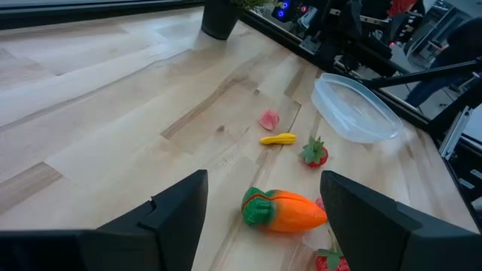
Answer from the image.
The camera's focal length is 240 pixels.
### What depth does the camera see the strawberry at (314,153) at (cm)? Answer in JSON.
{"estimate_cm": 33.4}

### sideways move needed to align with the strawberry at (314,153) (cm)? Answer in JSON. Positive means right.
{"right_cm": 8.6}

